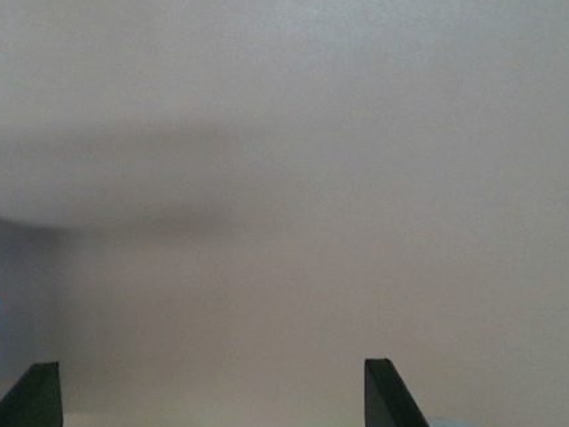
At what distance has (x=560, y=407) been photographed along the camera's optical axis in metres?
0.71

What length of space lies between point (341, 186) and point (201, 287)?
0.21 meters

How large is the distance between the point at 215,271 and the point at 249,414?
211 millimetres

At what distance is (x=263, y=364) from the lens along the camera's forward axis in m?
0.68

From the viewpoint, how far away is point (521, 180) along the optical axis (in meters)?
0.62

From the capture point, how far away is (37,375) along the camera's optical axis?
0.440 feet

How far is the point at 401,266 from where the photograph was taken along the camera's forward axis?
64.6 cm

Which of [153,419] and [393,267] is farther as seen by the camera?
[153,419]

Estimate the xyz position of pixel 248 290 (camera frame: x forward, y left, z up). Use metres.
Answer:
(0.649, 0.046, -0.095)

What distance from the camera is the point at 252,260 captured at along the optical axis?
25.07 inches

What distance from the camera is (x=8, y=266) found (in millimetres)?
627

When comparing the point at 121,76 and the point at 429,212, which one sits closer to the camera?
the point at 121,76

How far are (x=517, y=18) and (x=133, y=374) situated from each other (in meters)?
0.63

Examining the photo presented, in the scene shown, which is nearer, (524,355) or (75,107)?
(75,107)

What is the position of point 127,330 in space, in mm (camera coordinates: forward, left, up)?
(660, 203, -150)

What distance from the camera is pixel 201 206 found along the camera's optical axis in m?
0.61

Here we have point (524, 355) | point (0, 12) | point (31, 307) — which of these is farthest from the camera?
point (524, 355)

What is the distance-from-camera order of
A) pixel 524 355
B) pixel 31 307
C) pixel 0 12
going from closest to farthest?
pixel 0 12, pixel 31 307, pixel 524 355

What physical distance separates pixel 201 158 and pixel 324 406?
368mm

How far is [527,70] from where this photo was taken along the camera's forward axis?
0.58 meters

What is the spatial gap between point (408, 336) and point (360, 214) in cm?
17.7

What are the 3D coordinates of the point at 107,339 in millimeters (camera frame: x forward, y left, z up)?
(663, 230, -163)

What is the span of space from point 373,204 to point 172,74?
0.914ft
